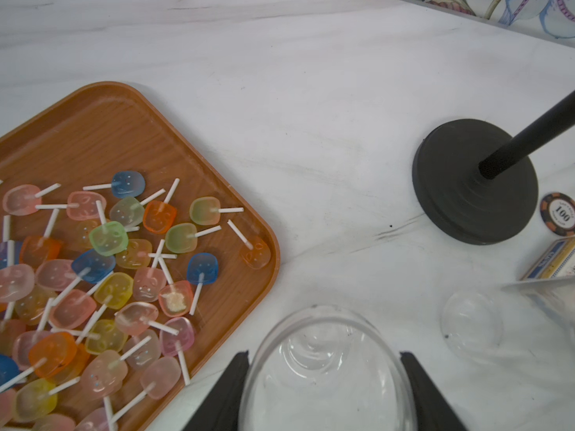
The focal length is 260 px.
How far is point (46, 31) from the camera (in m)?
0.241
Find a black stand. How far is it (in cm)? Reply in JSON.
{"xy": [474, 182], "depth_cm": 22.4}
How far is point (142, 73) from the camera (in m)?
0.238
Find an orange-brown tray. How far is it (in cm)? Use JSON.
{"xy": [98, 121], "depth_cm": 21.7}
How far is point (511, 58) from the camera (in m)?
0.296
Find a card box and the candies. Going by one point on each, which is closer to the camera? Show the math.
Card box: pixel (565, 263), depth ≈ 21.3 cm
Candies: pixel (73, 312), depth ≈ 17.7 cm
Depths: 17.7 < 21.3
Answer: candies
